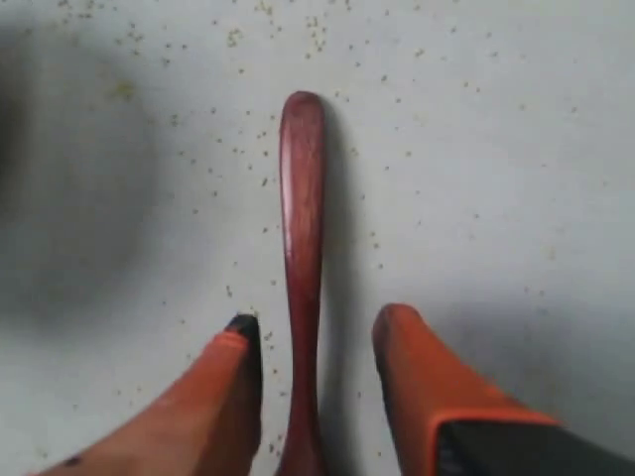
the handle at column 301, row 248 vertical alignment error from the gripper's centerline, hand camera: Up: 1.3 cm
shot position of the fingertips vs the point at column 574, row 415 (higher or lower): Higher
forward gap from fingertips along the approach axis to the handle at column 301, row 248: 3.6 cm
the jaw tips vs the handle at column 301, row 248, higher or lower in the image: Lower
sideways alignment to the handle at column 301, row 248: Left: 0.6 cm
